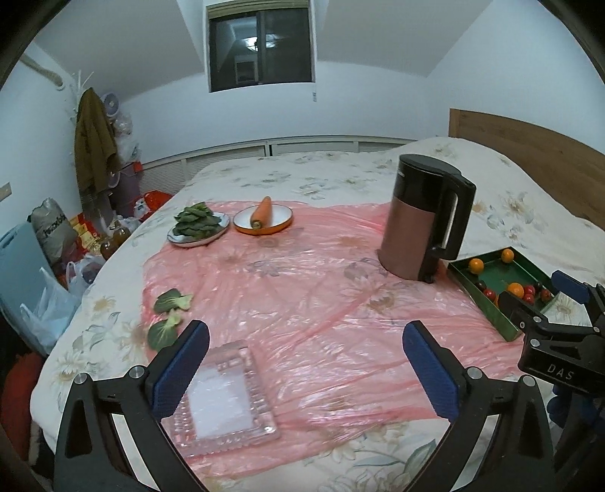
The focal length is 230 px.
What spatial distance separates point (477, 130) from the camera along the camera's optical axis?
3.852ft

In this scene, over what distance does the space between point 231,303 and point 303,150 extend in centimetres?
190.7

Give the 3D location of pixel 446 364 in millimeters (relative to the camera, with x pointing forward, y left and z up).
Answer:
(67, -53, -41)

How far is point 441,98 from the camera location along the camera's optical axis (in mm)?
1510

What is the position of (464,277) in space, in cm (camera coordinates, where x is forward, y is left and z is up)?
(38.1, -32.2, -4.5)

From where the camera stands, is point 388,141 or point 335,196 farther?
point 388,141

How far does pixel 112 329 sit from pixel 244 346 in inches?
11.41

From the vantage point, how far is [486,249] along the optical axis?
497mm

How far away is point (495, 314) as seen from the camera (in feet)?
0.974

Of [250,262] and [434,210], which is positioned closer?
[434,210]

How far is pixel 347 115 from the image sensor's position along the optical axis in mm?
1813

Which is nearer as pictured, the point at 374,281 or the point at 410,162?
the point at 410,162

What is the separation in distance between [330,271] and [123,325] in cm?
43.0

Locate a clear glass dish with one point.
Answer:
(227,401)

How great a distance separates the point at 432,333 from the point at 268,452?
28.0 cm

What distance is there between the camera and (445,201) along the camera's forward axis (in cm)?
34.3

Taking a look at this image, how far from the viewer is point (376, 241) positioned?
557mm

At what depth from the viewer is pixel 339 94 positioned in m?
1.694
